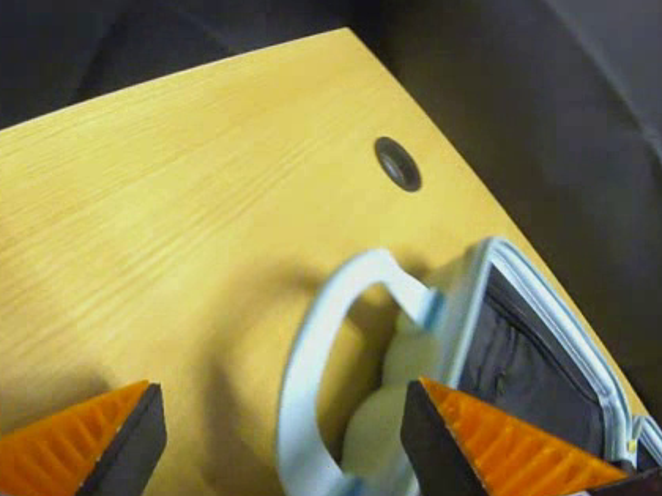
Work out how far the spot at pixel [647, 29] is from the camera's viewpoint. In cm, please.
About 35.1cm.
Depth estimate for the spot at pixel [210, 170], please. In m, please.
About 0.223m.
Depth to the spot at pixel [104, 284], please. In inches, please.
About 6.3in.
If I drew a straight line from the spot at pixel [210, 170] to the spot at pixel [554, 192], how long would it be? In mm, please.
About 380mm.
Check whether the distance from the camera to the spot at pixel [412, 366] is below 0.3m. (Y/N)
Y.
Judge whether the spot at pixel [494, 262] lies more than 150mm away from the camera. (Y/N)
Y.
